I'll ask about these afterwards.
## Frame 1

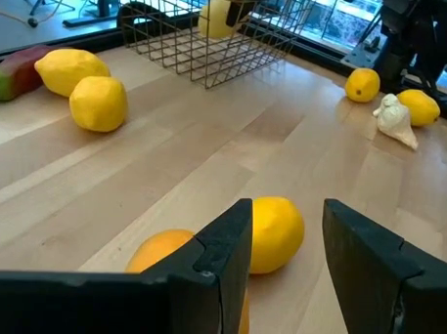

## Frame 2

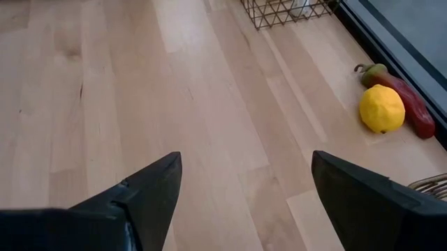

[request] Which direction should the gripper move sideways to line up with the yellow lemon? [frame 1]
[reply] right
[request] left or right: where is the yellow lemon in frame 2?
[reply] right
